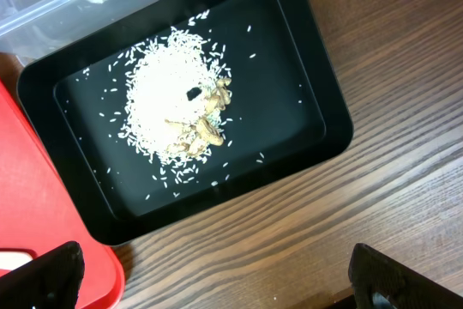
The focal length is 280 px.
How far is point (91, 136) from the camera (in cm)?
29.3
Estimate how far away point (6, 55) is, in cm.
28.3
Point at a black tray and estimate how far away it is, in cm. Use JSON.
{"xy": [299, 132], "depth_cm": 28.8}
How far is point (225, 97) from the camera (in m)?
0.28
